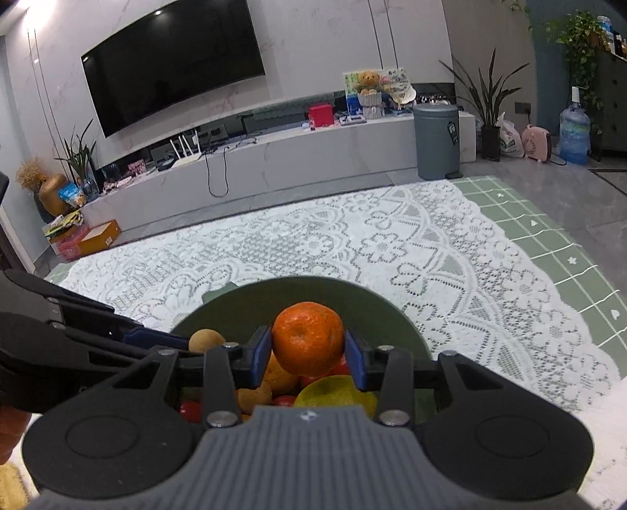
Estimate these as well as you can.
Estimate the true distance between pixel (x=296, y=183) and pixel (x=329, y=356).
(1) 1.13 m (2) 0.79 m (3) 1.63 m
3
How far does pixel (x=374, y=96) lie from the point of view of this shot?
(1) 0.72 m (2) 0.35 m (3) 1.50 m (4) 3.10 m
3
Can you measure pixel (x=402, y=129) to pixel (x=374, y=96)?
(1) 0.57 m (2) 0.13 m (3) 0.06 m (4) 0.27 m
4
